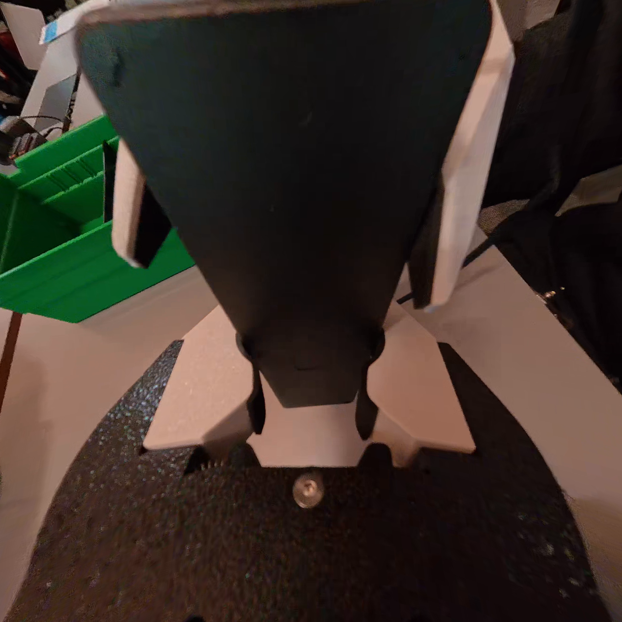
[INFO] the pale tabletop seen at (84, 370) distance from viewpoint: 0.308 meters
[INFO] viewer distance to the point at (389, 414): 0.068 meters
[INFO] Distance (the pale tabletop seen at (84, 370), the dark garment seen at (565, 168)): 0.587 meters
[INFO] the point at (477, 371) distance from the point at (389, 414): 0.190 meters
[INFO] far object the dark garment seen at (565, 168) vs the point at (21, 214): the point at (21, 214)
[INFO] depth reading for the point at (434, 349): 0.090 meters
